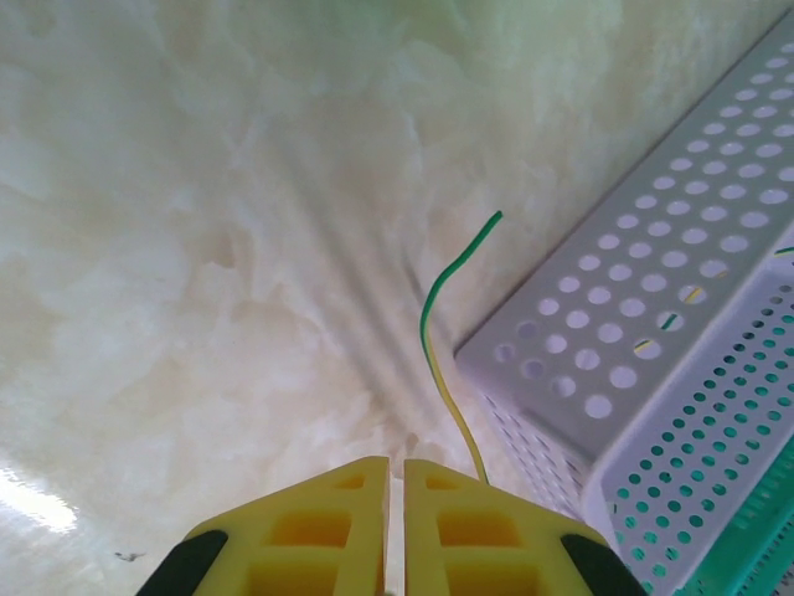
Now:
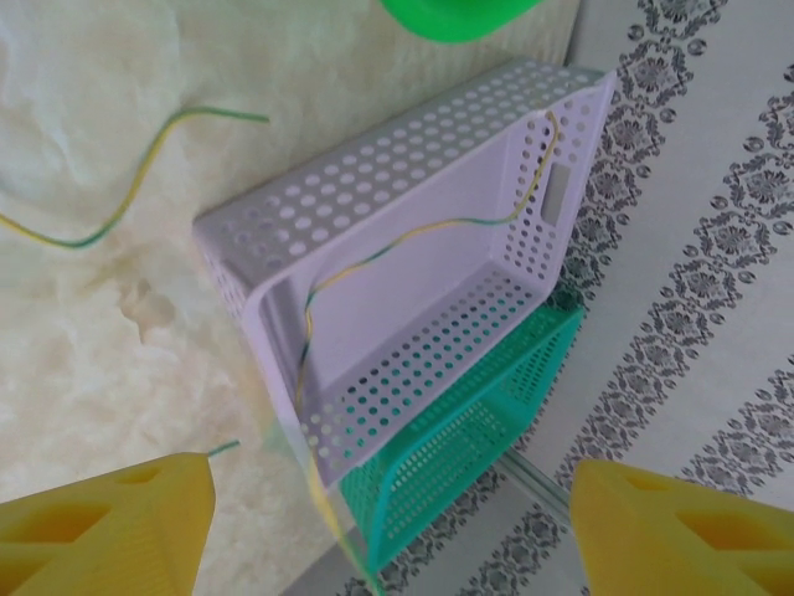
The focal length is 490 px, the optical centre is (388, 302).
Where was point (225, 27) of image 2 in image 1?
[466, 112]
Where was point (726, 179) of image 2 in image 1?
out of view
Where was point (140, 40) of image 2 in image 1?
[380, 166]
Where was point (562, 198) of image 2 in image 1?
out of view
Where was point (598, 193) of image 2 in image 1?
out of view
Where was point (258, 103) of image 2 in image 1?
[510, 189]
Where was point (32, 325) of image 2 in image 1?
hidden
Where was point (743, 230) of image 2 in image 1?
out of view
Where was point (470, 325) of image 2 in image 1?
[775, 367]
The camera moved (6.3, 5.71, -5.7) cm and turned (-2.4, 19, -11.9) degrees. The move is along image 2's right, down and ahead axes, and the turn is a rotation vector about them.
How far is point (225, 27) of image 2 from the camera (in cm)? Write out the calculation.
Same point in image 1: (466, 112)
Lens distortion: small
Corrected for the turn = (466, 112) rotated by (2.4, -19, 11.9) degrees = (343, 94)
Shift in x = 343 - 225 = 118 px
Pixels from centre = 343 - 388 = -45 px
Depth = (focal length × move right - pixels from centre × move ahead) / shift = (490 × 6.3 - (-45) × (-5.7)) / 118 = (3087 - 256.5) / 118 = 2830.5 / 118 = 24.0 cm
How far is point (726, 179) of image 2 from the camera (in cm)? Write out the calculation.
Same point in image 1: out of view, so can't triangulate
Depth ≈ 45.2 cm
